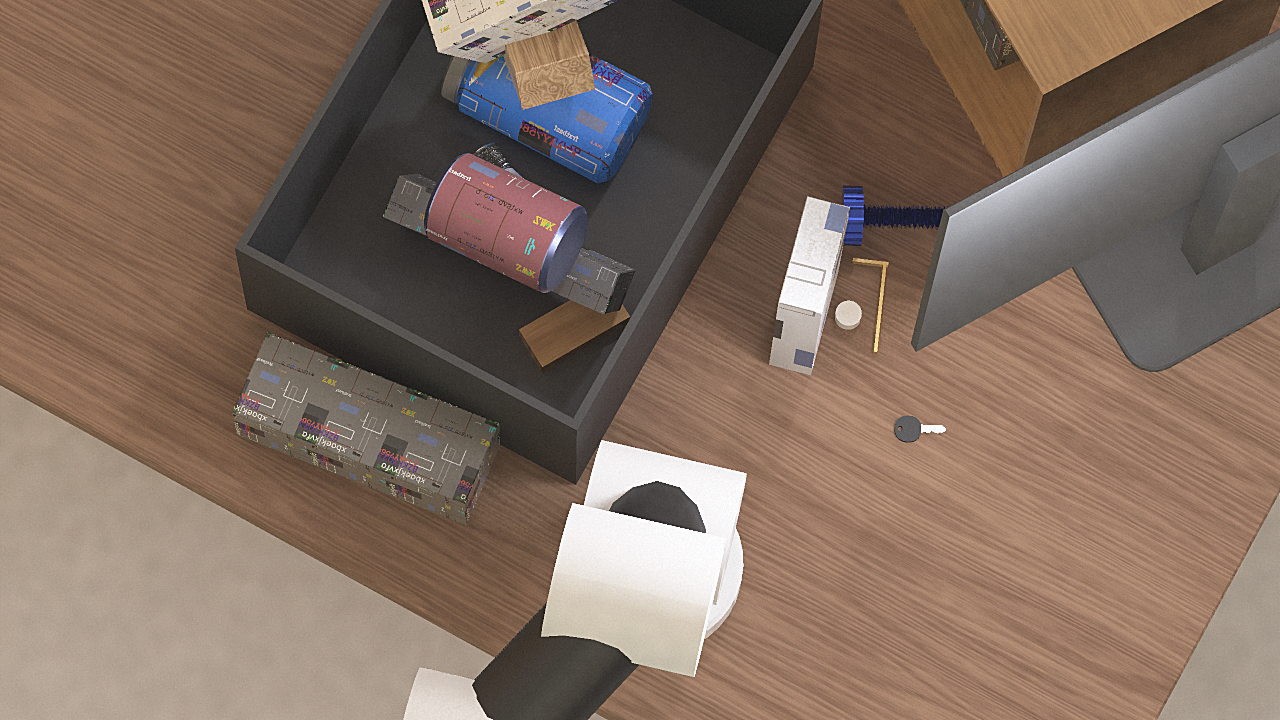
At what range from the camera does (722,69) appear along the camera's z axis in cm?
421.5

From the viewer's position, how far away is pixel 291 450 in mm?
4106

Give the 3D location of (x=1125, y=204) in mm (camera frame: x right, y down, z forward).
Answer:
(367, -118, 3930)

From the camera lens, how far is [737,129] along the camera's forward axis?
420.2cm

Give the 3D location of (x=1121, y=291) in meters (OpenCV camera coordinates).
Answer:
(0.386, -0.055, 4.163)

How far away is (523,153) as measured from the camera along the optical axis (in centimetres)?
419.4

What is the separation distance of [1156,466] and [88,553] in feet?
3.672

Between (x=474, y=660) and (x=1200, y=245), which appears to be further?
(x=474, y=660)

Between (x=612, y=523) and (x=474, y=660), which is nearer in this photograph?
(x=612, y=523)

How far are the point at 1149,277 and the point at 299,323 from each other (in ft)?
2.234

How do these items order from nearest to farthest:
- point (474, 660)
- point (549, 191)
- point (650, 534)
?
point (650, 534) < point (549, 191) < point (474, 660)

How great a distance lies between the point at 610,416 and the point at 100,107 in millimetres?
490

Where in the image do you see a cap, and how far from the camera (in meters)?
(848, 315), 4.152 meters

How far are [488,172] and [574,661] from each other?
0.490m

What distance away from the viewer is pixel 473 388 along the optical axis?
400.8 centimetres

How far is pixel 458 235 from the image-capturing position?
403.7 centimetres

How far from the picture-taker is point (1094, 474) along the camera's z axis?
4.133m

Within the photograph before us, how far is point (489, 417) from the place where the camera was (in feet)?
13.343
